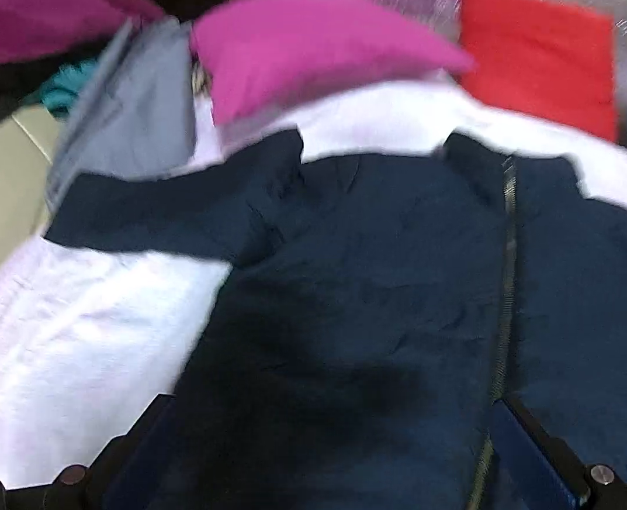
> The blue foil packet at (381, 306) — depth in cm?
not in the image
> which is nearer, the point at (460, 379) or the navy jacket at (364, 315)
point at (460, 379)
